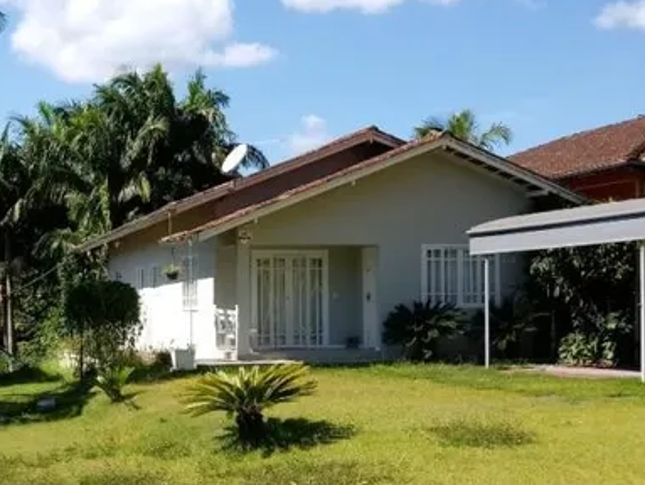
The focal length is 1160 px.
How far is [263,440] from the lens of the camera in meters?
12.8

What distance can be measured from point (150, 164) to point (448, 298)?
14043 millimetres

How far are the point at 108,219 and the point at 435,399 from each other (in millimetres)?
19603

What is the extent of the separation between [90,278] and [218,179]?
733cm

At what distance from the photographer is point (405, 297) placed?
23079mm

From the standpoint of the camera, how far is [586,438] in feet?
40.2

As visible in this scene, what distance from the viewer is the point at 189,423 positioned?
14710mm

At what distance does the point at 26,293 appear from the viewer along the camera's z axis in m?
35.5

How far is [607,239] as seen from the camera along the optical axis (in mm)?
18245

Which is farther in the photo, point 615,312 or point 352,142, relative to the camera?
point 352,142

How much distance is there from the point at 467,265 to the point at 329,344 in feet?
10.6

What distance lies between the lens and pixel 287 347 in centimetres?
2251

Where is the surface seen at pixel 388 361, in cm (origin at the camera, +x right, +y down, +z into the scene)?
(124, 227, 2228)

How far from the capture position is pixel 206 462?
12.4 m

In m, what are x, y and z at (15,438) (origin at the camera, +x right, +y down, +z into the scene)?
(-4.25, 2.72, 15.65)

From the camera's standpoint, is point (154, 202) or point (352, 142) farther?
point (154, 202)

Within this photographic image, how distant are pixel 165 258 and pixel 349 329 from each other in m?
4.69

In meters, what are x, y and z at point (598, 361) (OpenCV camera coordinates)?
(4.75, 2.08, 20.72)

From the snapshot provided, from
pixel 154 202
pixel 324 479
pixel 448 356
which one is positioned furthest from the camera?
pixel 154 202

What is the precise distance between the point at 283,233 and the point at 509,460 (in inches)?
451

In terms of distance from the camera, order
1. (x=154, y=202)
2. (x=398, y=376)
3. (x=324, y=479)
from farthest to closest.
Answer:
(x=154, y=202), (x=398, y=376), (x=324, y=479)

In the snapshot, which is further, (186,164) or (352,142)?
(186,164)

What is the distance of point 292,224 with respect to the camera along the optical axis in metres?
22.2
